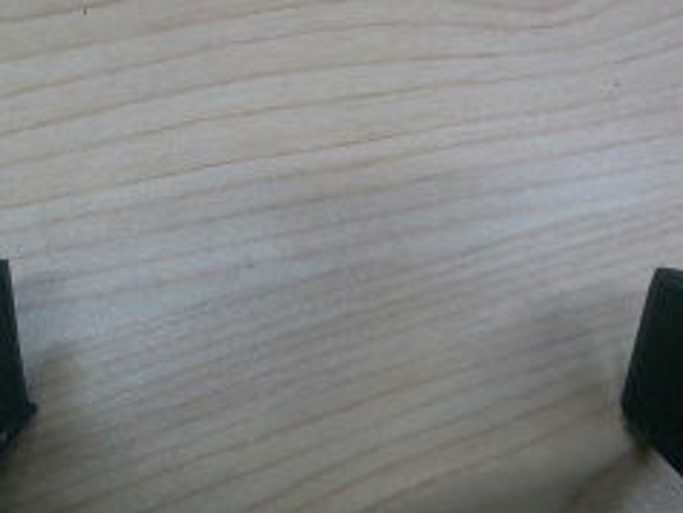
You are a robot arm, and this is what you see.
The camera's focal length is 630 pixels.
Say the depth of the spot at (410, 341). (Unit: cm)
10.7 centimetres
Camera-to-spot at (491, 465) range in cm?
10.0 centimetres
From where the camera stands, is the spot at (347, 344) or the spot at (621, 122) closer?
the spot at (347, 344)
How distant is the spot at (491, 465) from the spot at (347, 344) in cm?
2.9 centimetres
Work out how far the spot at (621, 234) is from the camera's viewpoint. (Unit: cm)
12.0 centimetres
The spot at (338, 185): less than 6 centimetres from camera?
no
